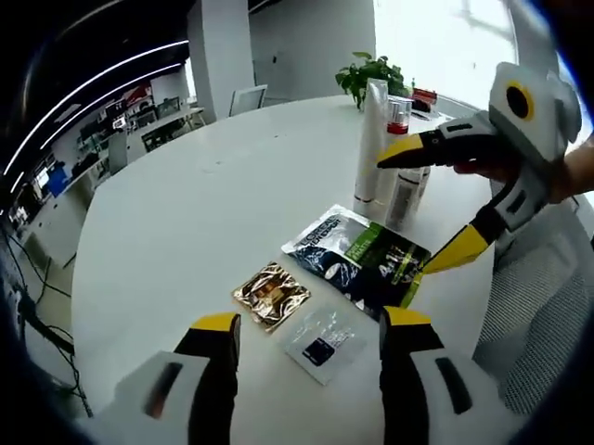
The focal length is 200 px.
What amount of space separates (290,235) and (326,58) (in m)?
2.91

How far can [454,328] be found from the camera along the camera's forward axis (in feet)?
0.47

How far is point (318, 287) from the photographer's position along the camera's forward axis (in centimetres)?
20.2

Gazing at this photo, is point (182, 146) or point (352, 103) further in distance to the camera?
point (352, 103)

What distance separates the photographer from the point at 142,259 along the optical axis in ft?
0.78

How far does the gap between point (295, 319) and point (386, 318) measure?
0.363ft

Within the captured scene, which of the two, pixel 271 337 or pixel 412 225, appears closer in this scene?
pixel 271 337

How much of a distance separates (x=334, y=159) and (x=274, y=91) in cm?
333.2

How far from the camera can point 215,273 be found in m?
0.22

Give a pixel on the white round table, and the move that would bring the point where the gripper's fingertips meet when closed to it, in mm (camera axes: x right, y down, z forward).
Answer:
(204, 204), offset (-175, -82, 203)

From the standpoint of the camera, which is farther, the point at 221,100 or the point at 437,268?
the point at 221,100

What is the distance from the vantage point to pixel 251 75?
2.28 meters

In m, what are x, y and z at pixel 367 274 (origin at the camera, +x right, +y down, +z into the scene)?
(0.073, 0.059, 0.205)

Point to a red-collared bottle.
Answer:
(397,139)

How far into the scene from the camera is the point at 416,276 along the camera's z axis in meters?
0.20

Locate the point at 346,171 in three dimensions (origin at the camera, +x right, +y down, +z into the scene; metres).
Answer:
(0.091, -0.102, 0.380)

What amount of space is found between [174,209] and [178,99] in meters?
3.83

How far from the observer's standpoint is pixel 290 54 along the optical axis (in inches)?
88.31

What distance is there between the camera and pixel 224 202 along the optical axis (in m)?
0.33
